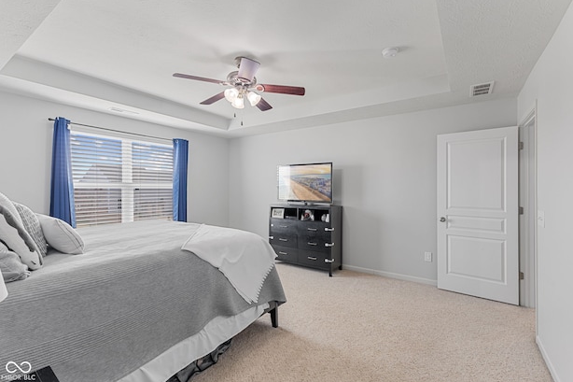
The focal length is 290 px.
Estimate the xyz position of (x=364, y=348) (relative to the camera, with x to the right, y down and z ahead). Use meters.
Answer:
(0.61, 1.22, 2.21)

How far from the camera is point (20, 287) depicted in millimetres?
1254

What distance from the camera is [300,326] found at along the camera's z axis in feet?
8.44

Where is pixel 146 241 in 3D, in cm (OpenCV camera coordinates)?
(-104, 37, 215)

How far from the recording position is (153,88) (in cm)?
353

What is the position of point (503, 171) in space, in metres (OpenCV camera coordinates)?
(2.38, -0.22, 3.08)

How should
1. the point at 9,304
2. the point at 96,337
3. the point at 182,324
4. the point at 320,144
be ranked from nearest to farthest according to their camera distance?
the point at 9,304, the point at 96,337, the point at 182,324, the point at 320,144

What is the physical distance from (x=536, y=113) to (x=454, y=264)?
1.88 metres

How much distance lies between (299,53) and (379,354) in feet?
8.53

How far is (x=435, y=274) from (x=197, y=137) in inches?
173

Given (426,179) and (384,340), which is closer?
(384,340)

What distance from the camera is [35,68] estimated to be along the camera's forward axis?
9.30 ft

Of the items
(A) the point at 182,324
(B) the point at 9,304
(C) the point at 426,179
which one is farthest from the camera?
(C) the point at 426,179

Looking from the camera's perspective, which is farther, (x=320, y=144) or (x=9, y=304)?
(x=320, y=144)

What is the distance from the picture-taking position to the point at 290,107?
4261 millimetres

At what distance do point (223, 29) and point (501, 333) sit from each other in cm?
341

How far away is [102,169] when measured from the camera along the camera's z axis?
159 inches

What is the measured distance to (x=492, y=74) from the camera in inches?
99.3

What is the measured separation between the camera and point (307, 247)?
4.29 meters

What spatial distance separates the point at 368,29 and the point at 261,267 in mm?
2098

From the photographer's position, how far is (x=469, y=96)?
10.3ft

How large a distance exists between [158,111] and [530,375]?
15.1 feet

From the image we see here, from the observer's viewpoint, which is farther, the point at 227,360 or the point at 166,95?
the point at 166,95
